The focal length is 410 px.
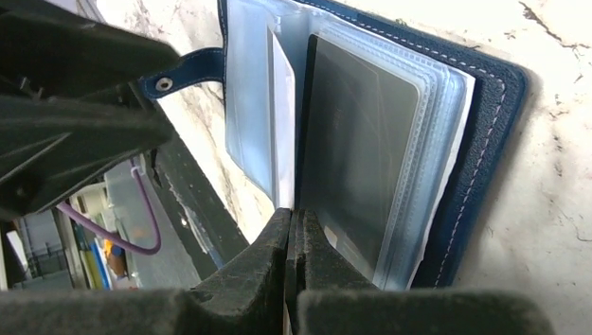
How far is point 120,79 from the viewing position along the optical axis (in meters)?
0.198

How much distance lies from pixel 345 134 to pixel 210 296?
0.283ft

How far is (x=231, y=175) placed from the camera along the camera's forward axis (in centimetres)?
26.9

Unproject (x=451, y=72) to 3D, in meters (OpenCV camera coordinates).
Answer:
(0.039, -0.024, 0.102)

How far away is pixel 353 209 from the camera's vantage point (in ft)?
0.489

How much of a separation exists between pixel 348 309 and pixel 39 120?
0.156 m

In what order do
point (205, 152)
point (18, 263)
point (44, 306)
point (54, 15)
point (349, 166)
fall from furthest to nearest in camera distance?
point (18, 263), point (205, 152), point (54, 15), point (349, 166), point (44, 306)

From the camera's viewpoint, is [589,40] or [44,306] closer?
[44,306]

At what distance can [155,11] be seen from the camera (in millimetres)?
322

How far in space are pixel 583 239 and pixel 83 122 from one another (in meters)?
0.162

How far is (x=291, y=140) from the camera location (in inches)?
5.94

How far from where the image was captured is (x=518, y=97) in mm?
92

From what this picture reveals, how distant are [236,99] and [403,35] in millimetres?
106

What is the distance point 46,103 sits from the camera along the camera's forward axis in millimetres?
153

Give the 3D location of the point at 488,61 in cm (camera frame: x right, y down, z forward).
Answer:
(4.7, -2.6, 9.7)

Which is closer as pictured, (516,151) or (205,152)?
(516,151)

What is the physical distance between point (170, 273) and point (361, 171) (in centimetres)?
43.8

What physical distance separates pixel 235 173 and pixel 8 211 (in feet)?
0.392

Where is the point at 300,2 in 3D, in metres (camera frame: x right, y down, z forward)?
(0.002, -0.062, 0.154)

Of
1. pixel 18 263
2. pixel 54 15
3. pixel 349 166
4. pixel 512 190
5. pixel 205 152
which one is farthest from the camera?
pixel 18 263

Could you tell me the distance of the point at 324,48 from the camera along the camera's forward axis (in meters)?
0.143

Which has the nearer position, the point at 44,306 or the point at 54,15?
the point at 44,306

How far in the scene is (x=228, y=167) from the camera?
0.885 ft
